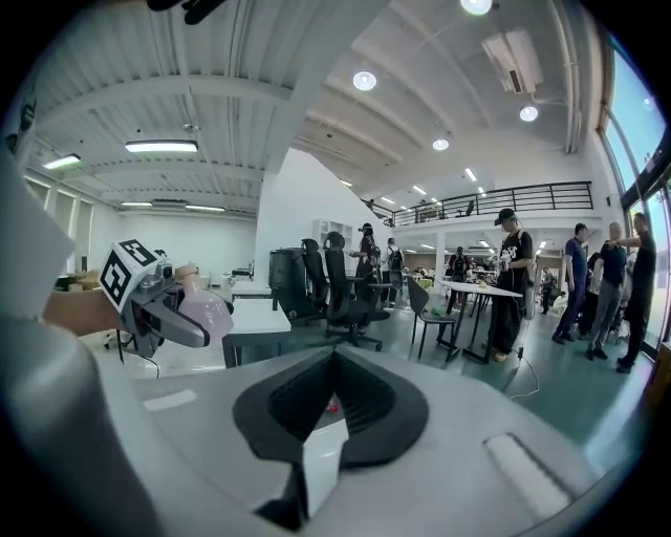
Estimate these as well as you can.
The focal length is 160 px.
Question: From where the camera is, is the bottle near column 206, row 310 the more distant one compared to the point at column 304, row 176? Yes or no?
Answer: no

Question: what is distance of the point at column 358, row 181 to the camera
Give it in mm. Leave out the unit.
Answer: 7797

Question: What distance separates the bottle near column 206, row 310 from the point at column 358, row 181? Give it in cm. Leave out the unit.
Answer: 910.1

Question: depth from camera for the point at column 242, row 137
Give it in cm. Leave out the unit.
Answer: 167.1

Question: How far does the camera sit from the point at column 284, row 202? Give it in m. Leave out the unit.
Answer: 2.976

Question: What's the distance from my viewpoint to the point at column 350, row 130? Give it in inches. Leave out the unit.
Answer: 190.1

